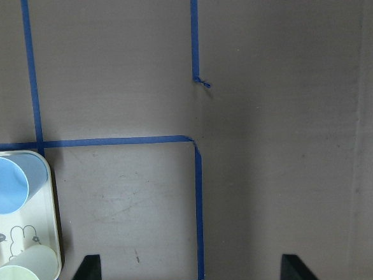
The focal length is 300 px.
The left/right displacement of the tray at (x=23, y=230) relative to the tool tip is 25 cm to the left.
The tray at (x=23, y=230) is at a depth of 47 cm.
